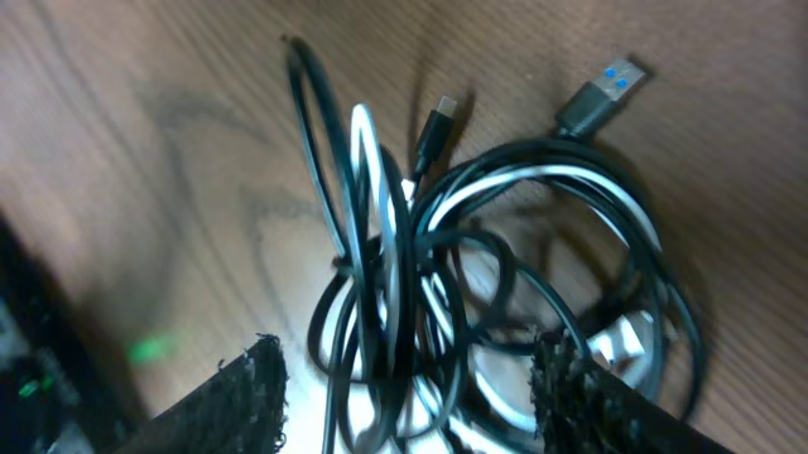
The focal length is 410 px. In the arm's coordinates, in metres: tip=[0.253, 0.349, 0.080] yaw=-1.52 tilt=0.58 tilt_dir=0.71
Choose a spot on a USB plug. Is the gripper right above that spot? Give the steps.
USB plug: at (606, 92)
Going straight down, the gripper lands at: (463, 322)
Offset right in the picture: about 0.049 m
Offset up in the picture: about 0.084 m
Picture right, in the arm's axes = (cos(yaw), sin(yaw)) = (cos(-1.52), sin(-1.52)) = (0.051, -0.999)
Picture up, in the arm's axes = (-sin(yaw), cos(yaw)) = (0.999, 0.051)
Move = offset right * picture right + offset up * picture up = 0.049 * (0.051, -0.999) + 0.084 * (0.999, 0.051) = (0.086, -0.045) m
Goal = tip + move = (0.253, 0.349) + (0.086, -0.045) = (0.339, 0.304) m
Length of the move = sqrt(0.086^2 + (-0.045)^2) = 0.097 m
Lined up (within 0.02 m)? 0.097 >= 0.02, so no
